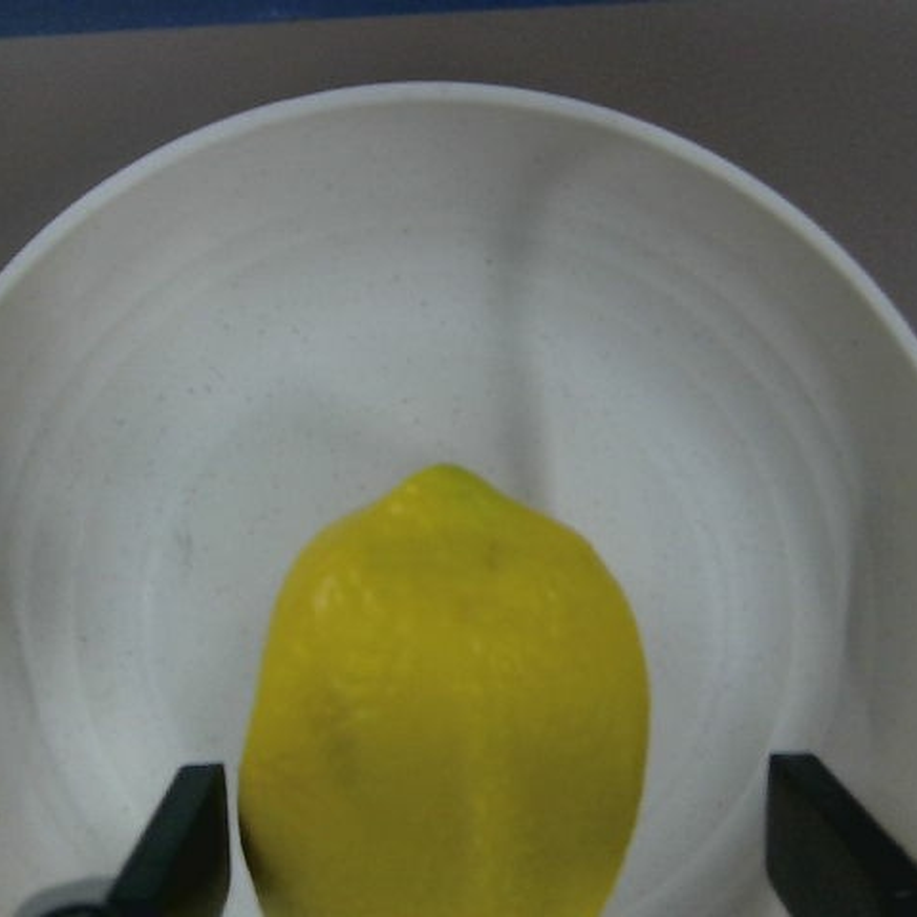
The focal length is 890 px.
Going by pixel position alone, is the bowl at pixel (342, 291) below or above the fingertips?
The bowl at pixel (342, 291) appears above the fingertips in the frame.

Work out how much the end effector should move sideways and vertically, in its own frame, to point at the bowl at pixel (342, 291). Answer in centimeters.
Move 2.7 cm to the left and 8.8 cm up.

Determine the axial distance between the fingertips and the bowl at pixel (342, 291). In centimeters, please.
1.7 cm.

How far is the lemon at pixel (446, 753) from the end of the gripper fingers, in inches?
Around 1.9 in to the lemon at pixel (446, 753).

